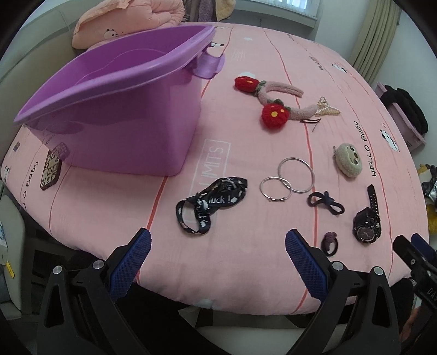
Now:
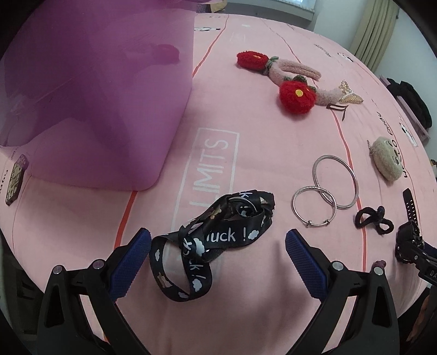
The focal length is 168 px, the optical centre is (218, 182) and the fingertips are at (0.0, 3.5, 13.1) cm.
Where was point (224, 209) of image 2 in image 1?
[219, 185]
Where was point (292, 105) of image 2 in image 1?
[268, 123]
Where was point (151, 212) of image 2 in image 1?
[177, 189]
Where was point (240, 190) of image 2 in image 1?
[228, 176]
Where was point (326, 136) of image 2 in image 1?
[294, 144]
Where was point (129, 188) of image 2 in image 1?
[163, 173]
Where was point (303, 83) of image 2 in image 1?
[280, 105]
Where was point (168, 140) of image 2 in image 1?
[187, 147]
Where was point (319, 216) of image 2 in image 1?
[279, 195]
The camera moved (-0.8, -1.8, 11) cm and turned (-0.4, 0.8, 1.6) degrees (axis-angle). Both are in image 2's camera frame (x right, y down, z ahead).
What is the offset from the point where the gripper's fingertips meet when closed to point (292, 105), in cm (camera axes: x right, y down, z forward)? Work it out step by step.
In image 1: (268, 123)
Lens distortion: too large to triangulate
Estimated depth: about 18.9 cm
Right of the camera: about 9.6 cm
Down from the camera: about -10.2 cm
From the fingertips = (right, down, depth) - fingertips = (9.6, -10.2, 18.9) - (0.0, 3.5, 13.1) = (9.6, -13.7, 5.8) cm
Would closing now pinch that exact spot? no
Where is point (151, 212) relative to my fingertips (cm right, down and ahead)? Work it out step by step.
In image 1: (177, 189)
Lens distortion: small
Without the rotation = (177, 189) rotated by (0.4, -0.8, -1.6) degrees = (175, 189)
Parallax in x = 175 - 151 = 24 px
Pixels from centre = 175 - 218 = -43 px
Depth = (focal length * move right - pixels from centre * move ahead) / parallax = (168 * (-0.8) - (-43) * 11) / 24 = (-134.4 - (-473)) / 24 = 338.6 / 24 = 14.1 cm
Right of the camera: about -6.0 cm
Down from the camera: about 2.7 cm
From the fingertips = (right, down, depth) - fingertips = (-6.0, 2.7, 14.1) - (0.0, 3.5, 13.1) = (-6.0, -0.8, 1.0) cm
Would closing now pinch that exact spot? no
